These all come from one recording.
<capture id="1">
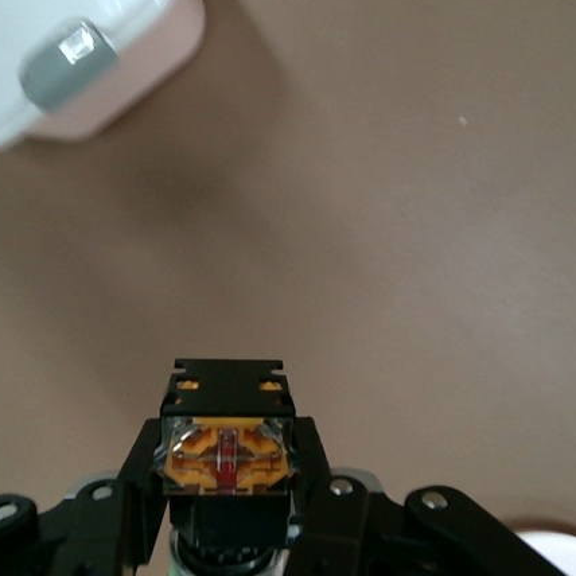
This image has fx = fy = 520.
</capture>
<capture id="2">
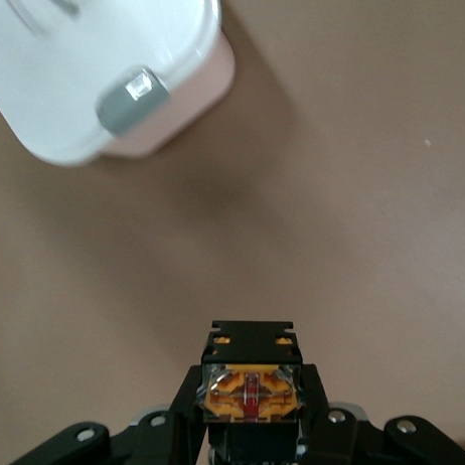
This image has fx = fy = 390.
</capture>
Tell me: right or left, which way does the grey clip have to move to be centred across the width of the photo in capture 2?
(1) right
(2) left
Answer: 1
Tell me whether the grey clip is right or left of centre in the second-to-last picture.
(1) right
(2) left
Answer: 2
